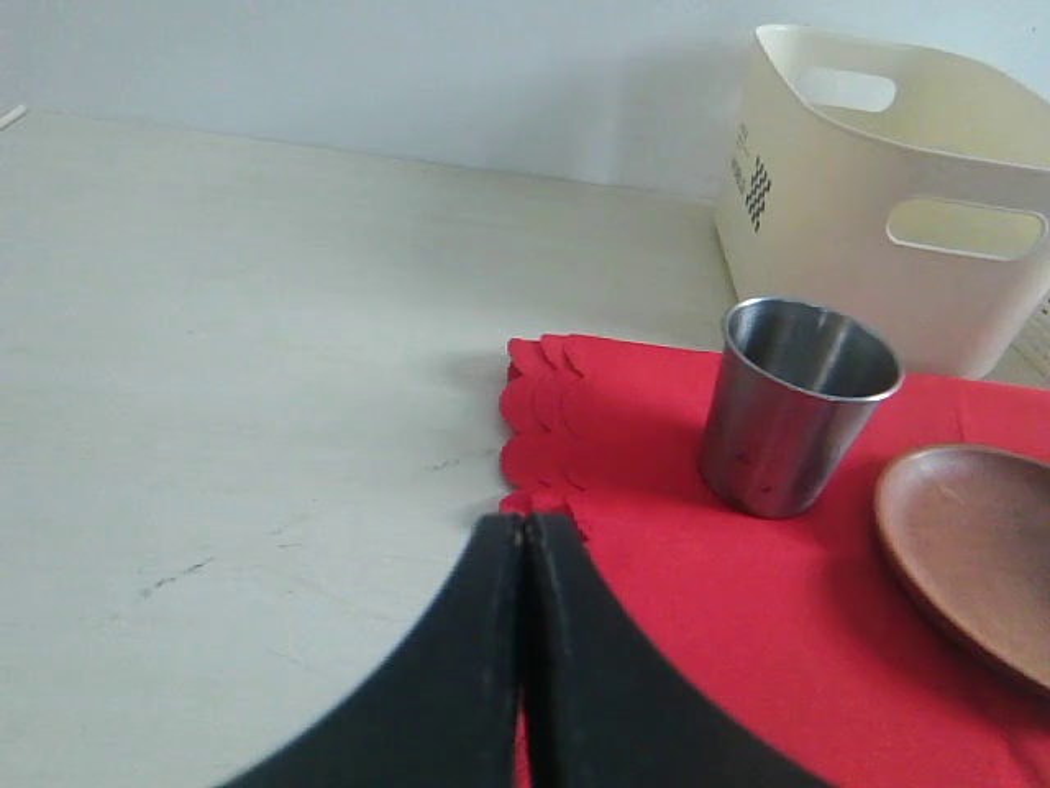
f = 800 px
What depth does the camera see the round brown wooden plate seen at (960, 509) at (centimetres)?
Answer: Its depth is about 36.2 centimetres.
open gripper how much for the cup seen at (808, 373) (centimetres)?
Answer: It's about 6.1 centimetres across.
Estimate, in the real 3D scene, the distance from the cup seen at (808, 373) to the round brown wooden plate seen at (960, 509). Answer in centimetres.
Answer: ~9.1 centimetres
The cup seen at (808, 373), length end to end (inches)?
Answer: Somewhere around 3.7 inches.
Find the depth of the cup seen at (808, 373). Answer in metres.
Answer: About 0.361 metres from the camera.
